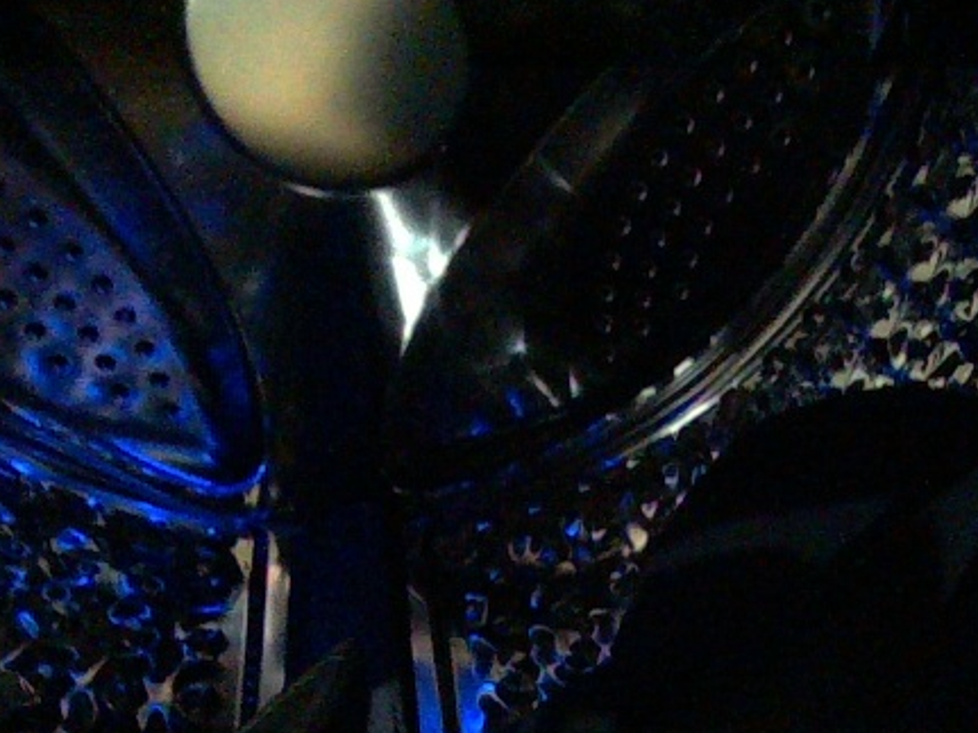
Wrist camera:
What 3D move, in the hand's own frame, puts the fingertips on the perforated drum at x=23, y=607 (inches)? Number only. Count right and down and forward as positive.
-9.1, 6.0, 8.6
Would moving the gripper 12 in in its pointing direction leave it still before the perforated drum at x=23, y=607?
No
